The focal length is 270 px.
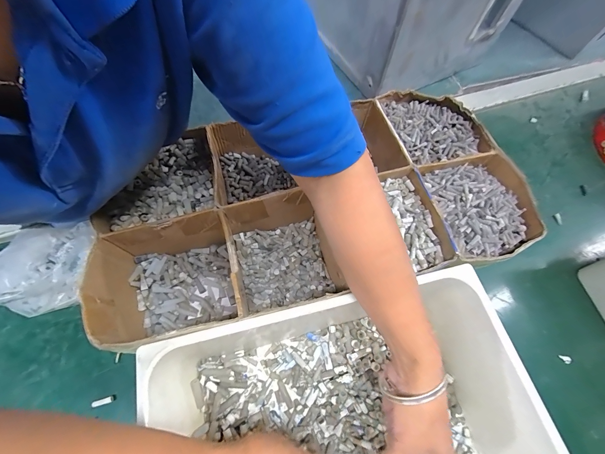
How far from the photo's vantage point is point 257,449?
0.246m

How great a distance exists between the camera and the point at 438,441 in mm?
224

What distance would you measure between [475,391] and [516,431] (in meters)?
0.048

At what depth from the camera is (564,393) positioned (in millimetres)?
362

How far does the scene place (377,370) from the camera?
1.122ft

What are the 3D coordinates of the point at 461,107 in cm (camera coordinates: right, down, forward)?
(23.7, -17.8, 40.2)

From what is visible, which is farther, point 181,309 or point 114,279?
point 181,309

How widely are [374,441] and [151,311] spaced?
0.315 metres

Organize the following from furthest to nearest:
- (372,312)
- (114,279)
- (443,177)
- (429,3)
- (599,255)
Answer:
(599,255) → (429,3) → (443,177) → (114,279) → (372,312)

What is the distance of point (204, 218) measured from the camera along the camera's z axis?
1.040 ft

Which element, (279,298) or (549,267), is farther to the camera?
(549,267)

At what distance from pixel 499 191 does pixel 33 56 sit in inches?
17.81

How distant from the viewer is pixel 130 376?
346 millimetres

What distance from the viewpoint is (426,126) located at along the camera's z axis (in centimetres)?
40.7

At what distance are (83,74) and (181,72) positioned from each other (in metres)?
0.060

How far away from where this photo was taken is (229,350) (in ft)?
1.137

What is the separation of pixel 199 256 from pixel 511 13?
72.9cm

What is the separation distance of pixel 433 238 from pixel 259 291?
9.01 inches

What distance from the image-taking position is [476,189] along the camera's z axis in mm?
343

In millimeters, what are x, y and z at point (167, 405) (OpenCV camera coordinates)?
(-133, 176, 266)

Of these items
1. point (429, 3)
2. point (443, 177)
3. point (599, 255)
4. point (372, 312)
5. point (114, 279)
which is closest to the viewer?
point (372, 312)

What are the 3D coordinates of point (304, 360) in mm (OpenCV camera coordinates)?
(3, 174, 352)
